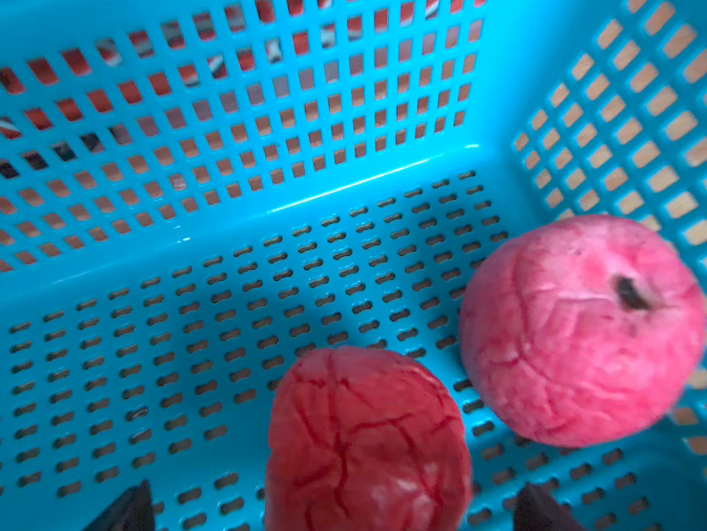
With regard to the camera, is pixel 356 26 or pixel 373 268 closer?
pixel 356 26

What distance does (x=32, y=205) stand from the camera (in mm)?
157

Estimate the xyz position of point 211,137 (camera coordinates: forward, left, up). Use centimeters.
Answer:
(17.0, 6.0, 5.1)

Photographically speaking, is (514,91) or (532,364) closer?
(532,364)

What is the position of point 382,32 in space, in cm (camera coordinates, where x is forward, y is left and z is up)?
(16.1, -1.1, 8.5)

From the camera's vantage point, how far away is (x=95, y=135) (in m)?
0.15

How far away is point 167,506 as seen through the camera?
157 millimetres

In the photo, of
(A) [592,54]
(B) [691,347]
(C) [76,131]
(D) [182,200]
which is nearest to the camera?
(B) [691,347]

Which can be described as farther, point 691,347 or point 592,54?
point 592,54

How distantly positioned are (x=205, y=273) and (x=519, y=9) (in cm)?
17.3

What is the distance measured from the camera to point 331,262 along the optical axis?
19.6cm

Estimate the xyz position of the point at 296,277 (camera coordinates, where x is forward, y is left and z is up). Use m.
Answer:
(0.193, 0.027, -0.006)

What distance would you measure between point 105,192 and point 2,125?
38 mm

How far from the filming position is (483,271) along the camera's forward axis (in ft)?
0.49

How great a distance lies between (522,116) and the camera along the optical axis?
0.20 meters

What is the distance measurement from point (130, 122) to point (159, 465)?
0.419 ft

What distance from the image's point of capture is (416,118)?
197 millimetres

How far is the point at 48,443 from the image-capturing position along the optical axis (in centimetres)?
16.4

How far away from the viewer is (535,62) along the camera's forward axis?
185 millimetres

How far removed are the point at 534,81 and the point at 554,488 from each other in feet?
0.54

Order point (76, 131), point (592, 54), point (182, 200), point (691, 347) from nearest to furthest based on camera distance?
point (691, 347) < point (76, 131) < point (592, 54) < point (182, 200)

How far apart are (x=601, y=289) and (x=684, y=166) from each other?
58 millimetres

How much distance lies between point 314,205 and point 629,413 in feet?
0.49
